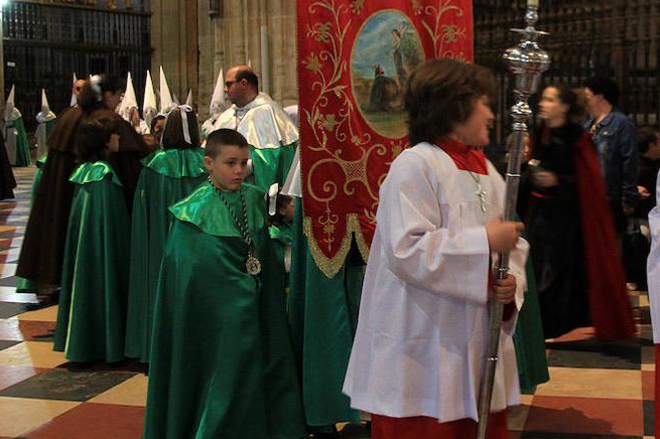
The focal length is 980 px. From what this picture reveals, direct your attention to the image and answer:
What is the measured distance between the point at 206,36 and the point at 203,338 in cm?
1170

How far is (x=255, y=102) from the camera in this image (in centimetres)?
528

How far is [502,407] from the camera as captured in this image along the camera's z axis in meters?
2.57

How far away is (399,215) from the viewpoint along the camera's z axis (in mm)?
2371

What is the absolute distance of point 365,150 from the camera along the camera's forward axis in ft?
12.5

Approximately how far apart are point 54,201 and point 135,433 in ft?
10.3

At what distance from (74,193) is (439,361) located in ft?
14.7

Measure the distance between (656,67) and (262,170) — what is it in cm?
380

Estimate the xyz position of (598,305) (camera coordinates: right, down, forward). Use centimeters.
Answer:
(144, 47, 514)

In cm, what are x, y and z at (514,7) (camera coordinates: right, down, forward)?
(174, -201, 905)

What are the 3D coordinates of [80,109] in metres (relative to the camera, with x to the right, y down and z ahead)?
(-1.66, -0.75, 6.86)

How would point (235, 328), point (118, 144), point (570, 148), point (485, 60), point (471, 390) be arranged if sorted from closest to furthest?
point (471, 390), point (235, 328), point (570, 148), point (118, 144), point (485, 60)

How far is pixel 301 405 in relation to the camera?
3.93 metres

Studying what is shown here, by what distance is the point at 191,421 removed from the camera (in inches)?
146

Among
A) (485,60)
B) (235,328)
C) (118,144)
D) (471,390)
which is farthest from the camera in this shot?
(485,60)

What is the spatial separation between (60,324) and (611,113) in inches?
132

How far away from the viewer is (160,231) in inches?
208

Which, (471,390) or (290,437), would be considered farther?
(290,437)

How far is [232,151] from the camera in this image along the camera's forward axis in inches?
147

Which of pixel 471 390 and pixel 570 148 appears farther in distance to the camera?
pixel 570 148

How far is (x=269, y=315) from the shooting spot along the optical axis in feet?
12.8

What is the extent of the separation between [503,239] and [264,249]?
171cm

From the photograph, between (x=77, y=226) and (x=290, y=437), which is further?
(x=77, y=226)
